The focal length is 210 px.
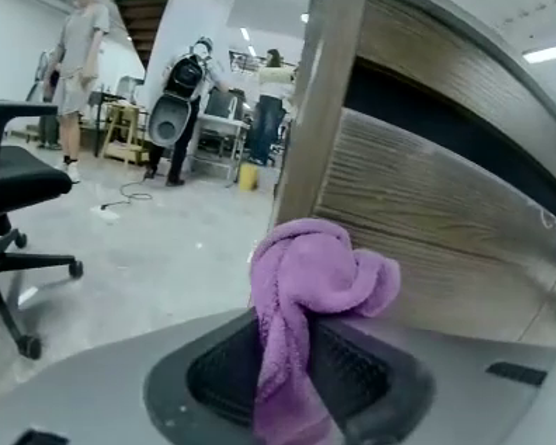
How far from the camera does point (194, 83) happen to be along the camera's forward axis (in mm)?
1512

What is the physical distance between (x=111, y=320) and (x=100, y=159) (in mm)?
2553

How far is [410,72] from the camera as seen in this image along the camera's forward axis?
0.090m

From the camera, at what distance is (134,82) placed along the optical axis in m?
3.076

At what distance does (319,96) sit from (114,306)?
0.858m

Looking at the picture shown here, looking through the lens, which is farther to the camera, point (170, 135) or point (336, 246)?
point (170, 135)

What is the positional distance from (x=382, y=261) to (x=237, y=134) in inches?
102.11

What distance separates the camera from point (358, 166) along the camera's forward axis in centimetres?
11.3

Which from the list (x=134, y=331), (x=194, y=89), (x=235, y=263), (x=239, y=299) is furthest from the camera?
(x=194, y=89)

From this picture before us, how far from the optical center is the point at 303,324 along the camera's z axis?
103 mm

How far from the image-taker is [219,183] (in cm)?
253.2

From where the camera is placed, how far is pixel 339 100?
11.1 cm

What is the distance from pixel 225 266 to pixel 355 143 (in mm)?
1034

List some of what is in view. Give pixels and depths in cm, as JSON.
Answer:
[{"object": "purple cloth", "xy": [309, 277], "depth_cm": 9.8}]

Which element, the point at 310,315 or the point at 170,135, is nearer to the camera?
the point at 310,315

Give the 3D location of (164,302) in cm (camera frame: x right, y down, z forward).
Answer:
(-41.8, 30.4, 71.9)

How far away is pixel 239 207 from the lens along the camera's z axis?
76.21 inches

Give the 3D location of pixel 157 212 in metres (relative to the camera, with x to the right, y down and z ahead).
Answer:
(-0.841, -0.060, 1.370)
